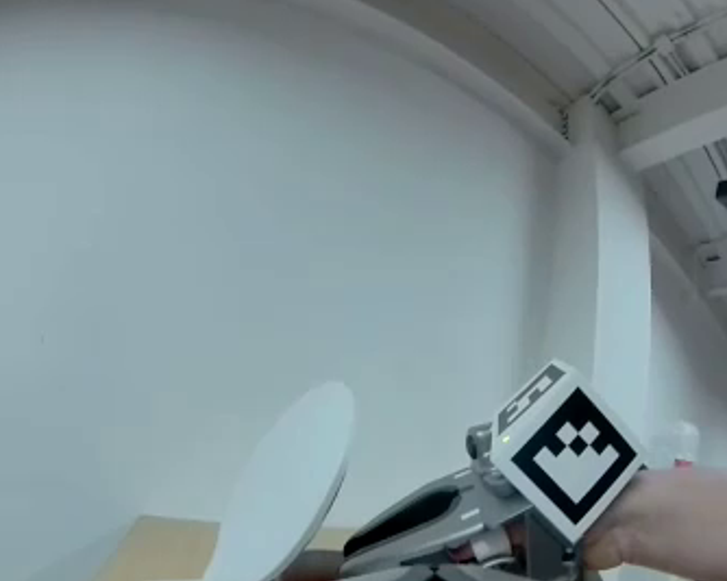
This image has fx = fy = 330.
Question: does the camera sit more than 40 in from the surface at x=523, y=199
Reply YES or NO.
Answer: YES

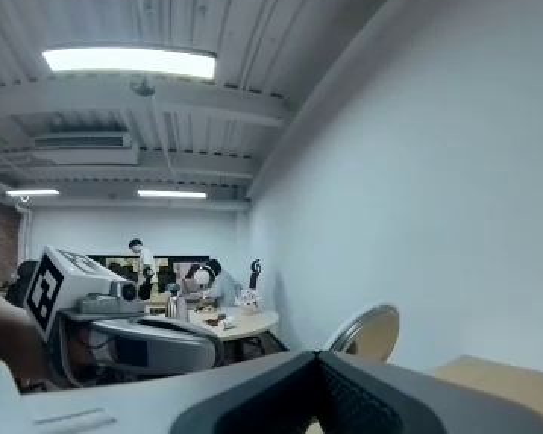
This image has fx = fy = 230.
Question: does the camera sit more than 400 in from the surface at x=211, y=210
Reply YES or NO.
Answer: NO

